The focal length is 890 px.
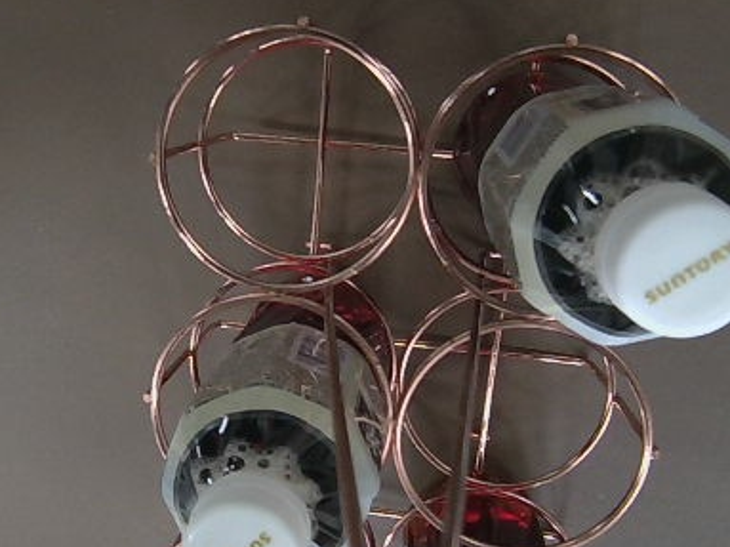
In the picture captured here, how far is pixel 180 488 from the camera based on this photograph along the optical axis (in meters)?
0.27

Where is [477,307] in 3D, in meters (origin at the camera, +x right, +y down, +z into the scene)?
(0.050, 0.015, 0.398)

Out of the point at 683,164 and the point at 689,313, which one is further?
the point at 683,164

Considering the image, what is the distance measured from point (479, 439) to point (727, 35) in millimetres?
205

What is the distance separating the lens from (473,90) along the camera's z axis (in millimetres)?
397

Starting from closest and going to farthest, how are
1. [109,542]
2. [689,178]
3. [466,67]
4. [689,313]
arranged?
[689,313], [689,178], [466,67], [109,542]

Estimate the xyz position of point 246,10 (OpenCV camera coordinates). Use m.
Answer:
(-0.054, -0.119, 0.408)

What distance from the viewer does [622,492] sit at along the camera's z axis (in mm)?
423

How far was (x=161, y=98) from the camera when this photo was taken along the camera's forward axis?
0.42 m

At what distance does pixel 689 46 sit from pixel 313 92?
0.16 meters

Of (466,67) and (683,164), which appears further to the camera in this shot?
(466,67)

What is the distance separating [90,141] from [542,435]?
0.852 ft

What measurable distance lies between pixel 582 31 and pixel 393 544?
25.6 centimetres

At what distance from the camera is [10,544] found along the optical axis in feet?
1.57

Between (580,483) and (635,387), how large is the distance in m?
0.05

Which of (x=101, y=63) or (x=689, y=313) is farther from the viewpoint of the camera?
(x=101, y=63)

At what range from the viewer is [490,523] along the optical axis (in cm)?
39.8

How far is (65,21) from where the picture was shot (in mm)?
421

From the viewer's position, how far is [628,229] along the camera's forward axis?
0.22 meters

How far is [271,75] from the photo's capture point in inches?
16.19

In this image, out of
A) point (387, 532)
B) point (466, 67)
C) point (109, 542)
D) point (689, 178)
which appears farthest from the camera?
point (109, 542)

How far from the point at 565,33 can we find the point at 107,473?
313 millimetres

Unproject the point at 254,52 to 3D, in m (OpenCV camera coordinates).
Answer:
(-0.051, -0.100, 0.408)
